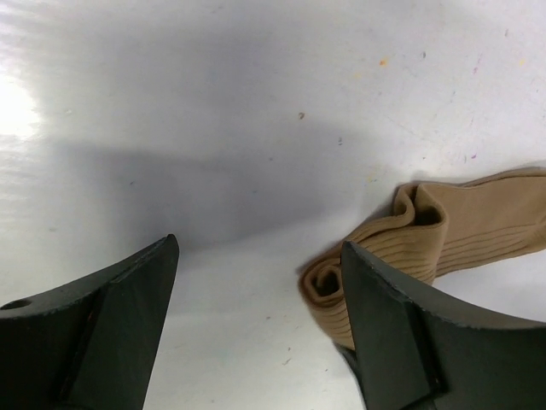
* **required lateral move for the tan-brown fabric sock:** Right
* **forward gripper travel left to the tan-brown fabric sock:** 1.2 in
